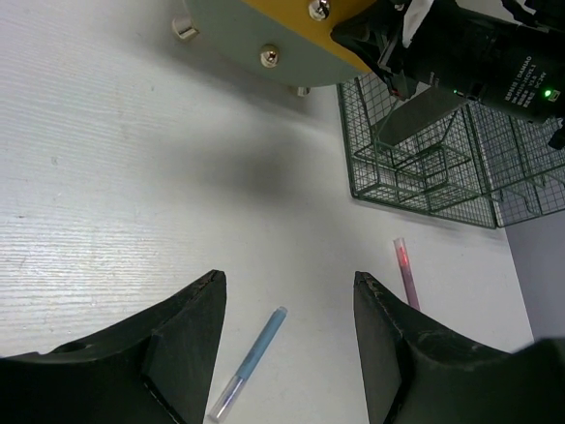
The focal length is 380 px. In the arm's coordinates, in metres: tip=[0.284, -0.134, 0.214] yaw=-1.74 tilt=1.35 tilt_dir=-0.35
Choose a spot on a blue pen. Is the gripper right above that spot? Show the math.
Blue pen: at (220, 410)
Where the gripper would land: (134, 336)
Gap right in the image ≈ 0.079 m
Gap up in the image ≈ -0.054 m
Image right, in the arm's axes = (cos(yaw), sin(yaw)) = (cos(-1.74), sin(-1.74)) = (-0.168, -0.986)
Image up, in the arm's axes = (-sin(yaw), cos(yaw)) = (0.986, -0.168)
Move = gap right × image right + gap up × image up = 0.079 × (-0.168, -0.986) + (-0.054) × (0.986, -0.168) = (-0.067, -0.069) m
Goal = tip + move = (0.284, -0.134) + (-0.067, -0.069) = (0.217, -0.203) m
Length of the move = √((-0.067)² + (-0.069)²) = 0.096 m
Lined up (within 0.02 m)? 0.096 ≥ 0.02, so no
